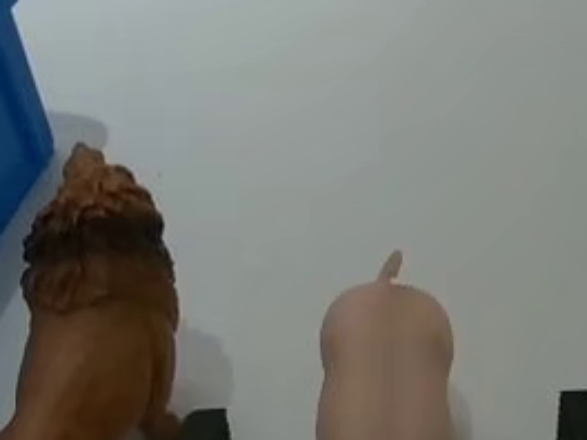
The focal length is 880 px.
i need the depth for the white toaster No white toaster in this image
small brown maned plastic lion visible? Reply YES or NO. YES
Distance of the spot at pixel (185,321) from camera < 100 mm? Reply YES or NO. NO
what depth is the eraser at No eraser in this image
